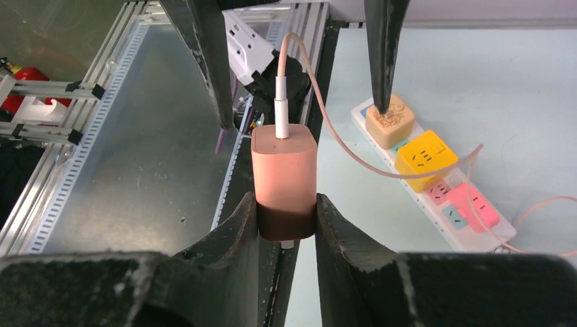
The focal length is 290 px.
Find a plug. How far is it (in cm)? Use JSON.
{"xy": [283, 157], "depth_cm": 11.3}
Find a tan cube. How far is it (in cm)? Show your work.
Location: (389, 126)
Opposite edges: (369, 134), (409, 109)
Span in the image = √((409 − 369)² + (134 − 109)²) = 47 px
Physical span ≈ 7.0 cm
Distance = focal length × physical span / span in the image = 290 × 7.0 / 47 = 43.2 cm
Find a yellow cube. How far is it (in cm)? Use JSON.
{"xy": [425, 156], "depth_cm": 40.3}
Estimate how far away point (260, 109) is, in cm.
46.9
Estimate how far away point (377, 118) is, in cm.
43.8
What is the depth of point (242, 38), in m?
0.415
